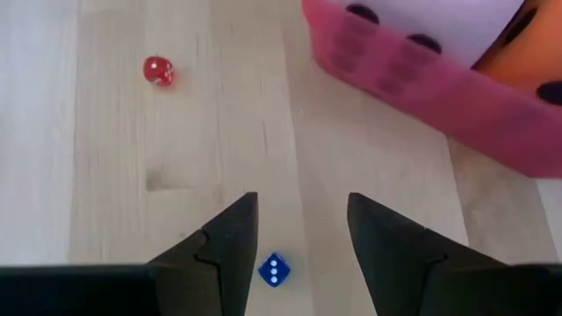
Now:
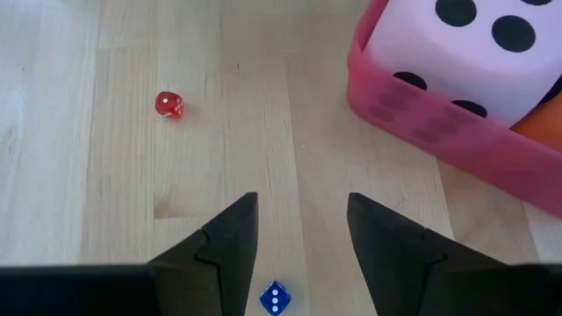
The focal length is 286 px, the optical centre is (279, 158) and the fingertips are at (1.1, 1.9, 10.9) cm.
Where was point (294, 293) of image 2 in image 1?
[294, 265]
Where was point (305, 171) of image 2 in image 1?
[302, 138]
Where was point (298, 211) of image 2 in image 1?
[296, 180]
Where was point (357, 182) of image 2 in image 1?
[356, 151]
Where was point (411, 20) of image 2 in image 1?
out of view
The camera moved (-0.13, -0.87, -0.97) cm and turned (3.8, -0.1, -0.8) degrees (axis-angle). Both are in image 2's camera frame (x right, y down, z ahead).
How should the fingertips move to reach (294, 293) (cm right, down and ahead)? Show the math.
In image 1: (294, 265)
Lens distortion: small
Without the rotation = (294, 265) rotated by (-3.8, 0.1, 0.8) degrees = (293, 287)
Parallax in y = 287 − 293 = -6 px, too small to triangulate
Depth by eye ≈ 17.1 cm
Right of the camera = (x − centre x) × depth ÷ focal length = (294 − 279) × 17.1 ÷ 286 = 0.9 cm
Down from the camera = (y − centre y) × depth ÷ focal length = (293 − 158) × 17.1 ÷ 286 = 8.1 cm
From the fingertips = (right, down, depth) − fingertips = (0.9, 8.1, 17.1) − (1.1, 1.9, 10.9) = (-0.2, 6.2, 6.2) cm
Between the fingers? no
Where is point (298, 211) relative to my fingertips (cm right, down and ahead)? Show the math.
In image 1: (296, 180)
Lens distortion: small
Without the rotation = (296, 180) rotated by (-3.8, 0.1, 0.8) degrees = (296, 199)
Parallax in y = 199 − 211 = -12 px
Pixels from centre = 199 − 158 = 41 px
Depth = (focal length × move down − pixels from centre × move ahead) ÷ parallax = (286 × (-0.87) − 41 × (-0.97)) ÷ (-12) = (-248.82 − (-39.77)) ÷ (-12) = -209.05 ÷ (-12) = 17.4 cm
Right of the camera = (x − centre x) × depth ÷ focal length = (298 − 279) × 17.4 ÷ 286 = 1.2 cm
Down from the camera = (y − centre y) × depth ÷ focal length = (211 − 158) × 17.4 ÷ 286 = 3.2 cm
From the fingertips = (right, down, depth) − fingertips = (1.2, 3.2, 17.4) − (1.1, 1.9, 10.9) = (0.1, 1.3, 6.5) cm
Between the fingers? no
